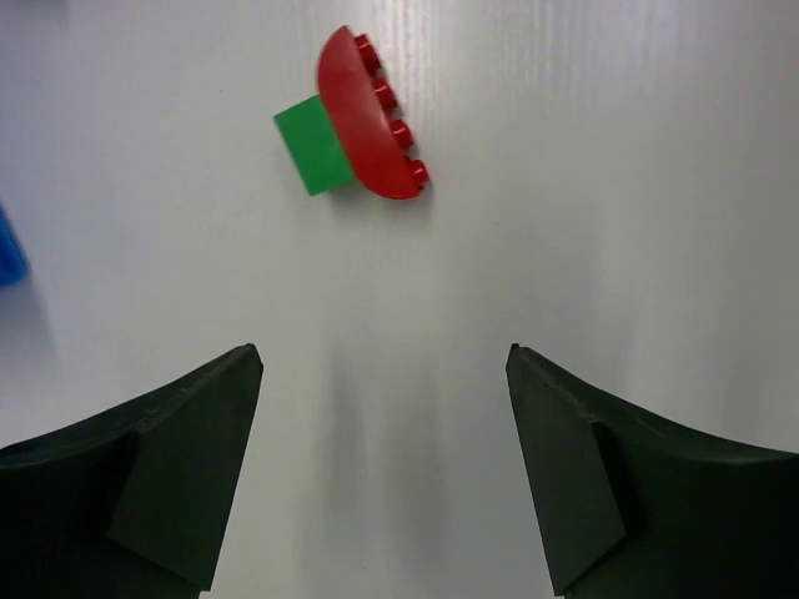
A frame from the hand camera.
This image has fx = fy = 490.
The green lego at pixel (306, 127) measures 0.018 metres across.
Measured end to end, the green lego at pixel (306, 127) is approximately 0.032 metres.
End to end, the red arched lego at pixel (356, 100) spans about 0.061 metres.
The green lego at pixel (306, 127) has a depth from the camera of 0.176 metres.
